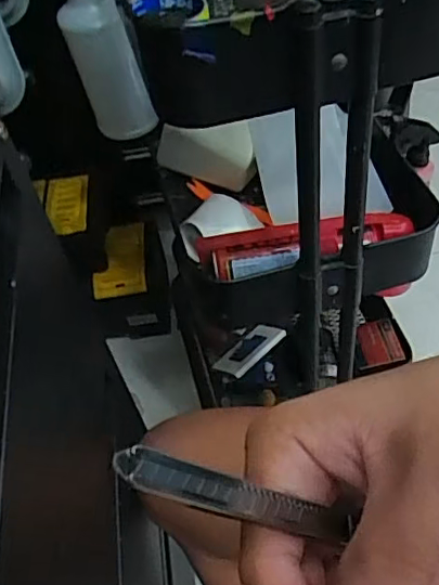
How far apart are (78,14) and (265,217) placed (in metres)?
0.322

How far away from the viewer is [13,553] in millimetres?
638

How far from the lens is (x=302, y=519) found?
18.5 cm

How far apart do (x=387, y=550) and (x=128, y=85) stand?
0.732 meters

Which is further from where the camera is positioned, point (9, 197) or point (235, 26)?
point (235, 26)

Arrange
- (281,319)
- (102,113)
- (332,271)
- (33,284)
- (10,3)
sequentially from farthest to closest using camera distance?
(33,284), (281,319), (102,113), (332,271), (10,3)

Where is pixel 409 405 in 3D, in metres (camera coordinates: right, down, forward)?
(0.061, 0.037, 0.194)

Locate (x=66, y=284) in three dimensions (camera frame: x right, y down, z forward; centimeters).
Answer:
(-27.1, -1.2, 115.9)

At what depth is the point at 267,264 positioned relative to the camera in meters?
0.727

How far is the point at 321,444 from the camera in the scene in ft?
0.639

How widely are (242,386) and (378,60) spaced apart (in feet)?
2.004

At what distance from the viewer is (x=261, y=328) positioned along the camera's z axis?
100.9 centimetres

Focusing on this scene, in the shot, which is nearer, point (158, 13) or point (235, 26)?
point (235, 26)

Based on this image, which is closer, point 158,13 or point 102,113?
point 158,13

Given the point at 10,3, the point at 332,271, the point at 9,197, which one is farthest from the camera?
the point at 332,271

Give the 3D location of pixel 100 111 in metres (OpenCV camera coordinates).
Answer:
(-0.150, -0.231, 0.830)

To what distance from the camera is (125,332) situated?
121.2 cm

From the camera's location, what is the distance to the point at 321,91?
0.512 metres

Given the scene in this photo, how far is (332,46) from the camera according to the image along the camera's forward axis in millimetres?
482

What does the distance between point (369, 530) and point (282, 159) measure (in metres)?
0.678

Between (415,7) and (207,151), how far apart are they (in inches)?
15.46

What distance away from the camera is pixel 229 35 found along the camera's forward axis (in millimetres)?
468

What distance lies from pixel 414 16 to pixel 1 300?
1.234 feet
